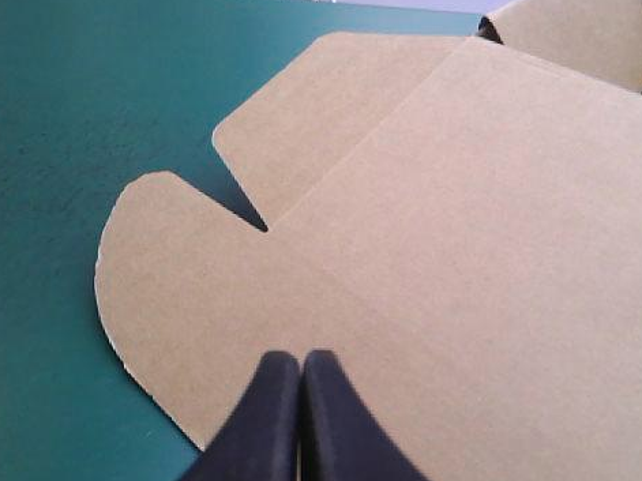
Determine the distance from the lid @ (468, 225) to pixel (300, 171).
10.2 cm

So how far away from us is pixel (68, 194) in this picture?
43.4 cm

Measure pixel (207, 372) to pixel (101, 270), straight line.
9.6 cm

How far does the camera sit from the lid @ (468, 225)?
34.0 cm

